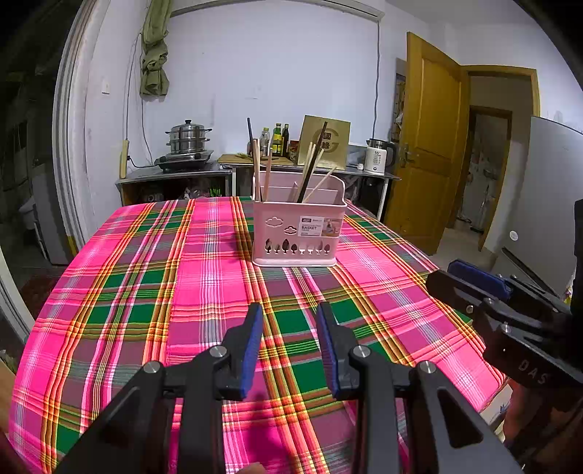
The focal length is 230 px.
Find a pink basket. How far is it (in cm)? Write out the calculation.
Position in the image: (294, 234)
Opposite edges: (253, 218), (342, 220)
Apparent size = sqrt((342 - 253)^2 + (220 - 218)^2) = 89 px
True size ≈ 13.9 cm
Depth = focal length * true size / apparent size = 230 * 13.9 / 89 = 35.9 cm
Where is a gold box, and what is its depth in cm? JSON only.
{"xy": [335, 143], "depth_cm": 120.3}
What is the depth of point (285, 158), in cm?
143.9
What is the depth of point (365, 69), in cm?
131.3
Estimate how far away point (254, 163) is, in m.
0.33
